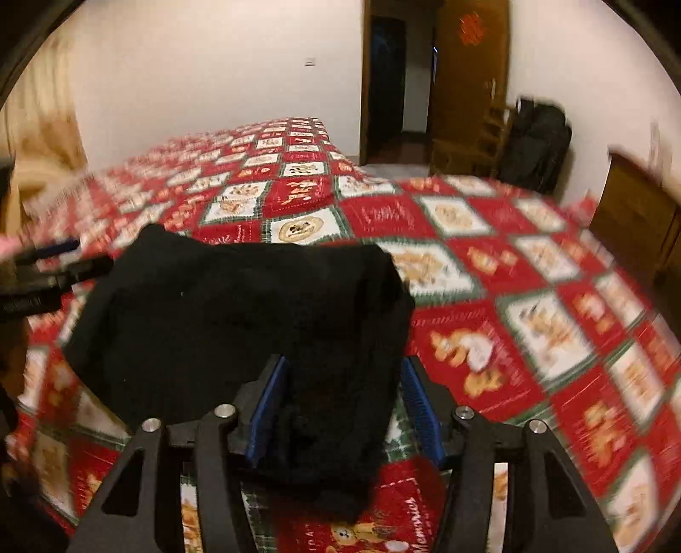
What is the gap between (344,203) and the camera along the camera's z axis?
12.11 inches

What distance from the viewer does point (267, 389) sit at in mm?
86

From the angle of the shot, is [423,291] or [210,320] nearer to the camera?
[210,320]

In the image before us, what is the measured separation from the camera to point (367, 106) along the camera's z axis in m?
1.888

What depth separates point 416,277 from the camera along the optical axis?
208 millimetres

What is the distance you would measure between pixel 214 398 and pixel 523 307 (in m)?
0.240

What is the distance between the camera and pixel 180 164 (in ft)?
1.985

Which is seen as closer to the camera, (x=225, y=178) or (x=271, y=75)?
(x=225, y=178)

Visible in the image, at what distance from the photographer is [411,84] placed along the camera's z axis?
292.4cm

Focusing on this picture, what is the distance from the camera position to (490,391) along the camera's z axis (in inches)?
5.30

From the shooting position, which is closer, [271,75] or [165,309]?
[165,309]

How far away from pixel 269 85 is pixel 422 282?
226.3 cm

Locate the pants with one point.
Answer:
[238,306]

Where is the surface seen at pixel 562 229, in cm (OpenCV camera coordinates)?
(36.0, -10.5, 30.7)

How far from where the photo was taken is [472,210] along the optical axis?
31.8 cm

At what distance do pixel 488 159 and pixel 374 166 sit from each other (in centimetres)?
120.2

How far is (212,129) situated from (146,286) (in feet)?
7.220

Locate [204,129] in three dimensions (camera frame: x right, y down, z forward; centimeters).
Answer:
(-113.1, -134.2, 162.1)
